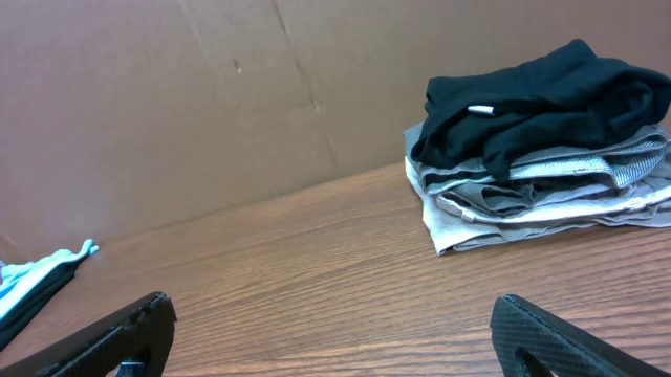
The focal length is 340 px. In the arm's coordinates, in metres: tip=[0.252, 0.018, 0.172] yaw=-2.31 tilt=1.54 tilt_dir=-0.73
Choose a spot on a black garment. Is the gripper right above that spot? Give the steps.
Black garment: at (574, 100)
Spot straight below the gripper: below the picture
Error right in the picture ≈ 0.206 m
Error up in the picture ≈ 0.240 m
Picture right, in the arm's axes = (cos(yaw), sin(yaw)) = (cos(-2.31), sin(-2.31)) = (-0.674, -0.739)
Picture up, in the arm's axes = (-sin(yaw), cos(yaw)) = (0.739, -0.674)
Move = error right · picture right + error up · picture up = 0.206 · (-0.674, -0.739) + 0.240 · (0.739, -0.674) = (0.039, -0.314) m
Target = tip + move = (0.252, 0.018) + (0.039, -0.314) = (0.291, -0.296) m
Distance to move = √(0.039² + (-0.314)²) = 0.316 m
Lined up (within 0.02 m)? 0.316 ≥ 0.02, so no
